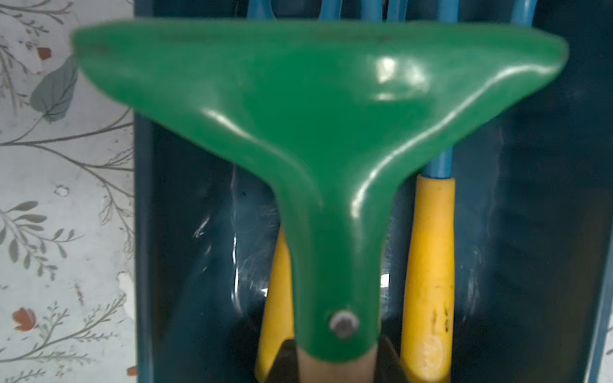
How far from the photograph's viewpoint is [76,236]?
18.2cm

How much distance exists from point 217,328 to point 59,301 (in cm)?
8.4

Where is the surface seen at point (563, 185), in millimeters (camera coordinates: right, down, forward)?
(105, -2, 126)

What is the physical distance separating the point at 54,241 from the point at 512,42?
0.209 metres

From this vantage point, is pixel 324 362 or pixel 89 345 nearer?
pixel 324 362

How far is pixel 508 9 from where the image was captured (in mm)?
145

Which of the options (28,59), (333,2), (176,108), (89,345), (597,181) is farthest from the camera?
(89,345)

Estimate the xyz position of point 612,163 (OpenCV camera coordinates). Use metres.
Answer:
(0.106, -0.009, 0.105)

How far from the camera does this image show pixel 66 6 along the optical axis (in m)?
0.161

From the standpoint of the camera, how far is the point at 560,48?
58 mm

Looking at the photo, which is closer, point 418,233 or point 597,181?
point 597,181

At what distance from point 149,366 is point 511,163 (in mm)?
166

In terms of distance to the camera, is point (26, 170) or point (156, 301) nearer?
point (156, 301)

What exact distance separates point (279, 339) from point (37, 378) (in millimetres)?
135

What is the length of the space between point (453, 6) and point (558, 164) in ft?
0.247

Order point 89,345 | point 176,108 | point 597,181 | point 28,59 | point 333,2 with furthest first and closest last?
point 89,345, point 28,59, point 333,2, point 597,181, point 176,108

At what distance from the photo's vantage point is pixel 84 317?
0.623 ft

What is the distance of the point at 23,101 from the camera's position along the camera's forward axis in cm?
17.0

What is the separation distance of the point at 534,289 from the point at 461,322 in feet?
0.153

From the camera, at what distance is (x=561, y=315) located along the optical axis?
12.8 centimetres

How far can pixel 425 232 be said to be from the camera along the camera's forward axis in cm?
14.7

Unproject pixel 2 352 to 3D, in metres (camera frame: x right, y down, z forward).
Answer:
(-0.152, 0.076, 0.196)

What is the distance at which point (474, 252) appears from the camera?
0.555 ft
